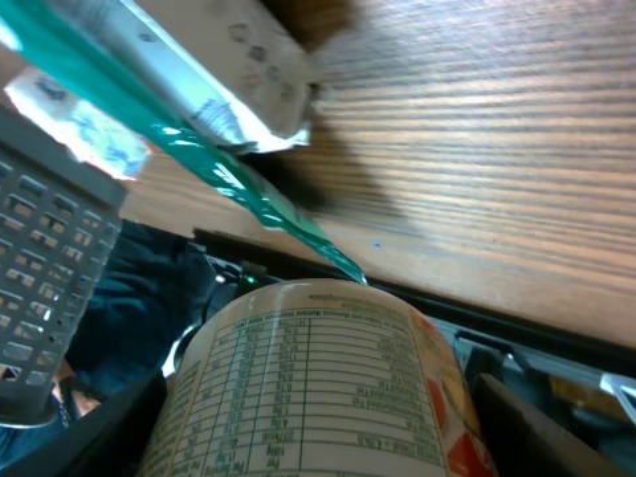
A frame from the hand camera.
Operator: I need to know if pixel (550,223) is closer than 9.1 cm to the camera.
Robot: no
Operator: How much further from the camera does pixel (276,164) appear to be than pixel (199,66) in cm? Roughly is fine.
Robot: about 13 cm
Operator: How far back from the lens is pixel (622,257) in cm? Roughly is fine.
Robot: about 17 cm
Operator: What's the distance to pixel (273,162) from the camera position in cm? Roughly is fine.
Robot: about 24 cm
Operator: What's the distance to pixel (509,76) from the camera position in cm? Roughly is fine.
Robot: about 11 cm
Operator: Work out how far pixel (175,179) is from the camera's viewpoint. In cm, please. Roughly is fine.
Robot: about 38 cm
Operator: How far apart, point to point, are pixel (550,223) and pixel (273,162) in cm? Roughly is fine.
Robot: about 14 cm
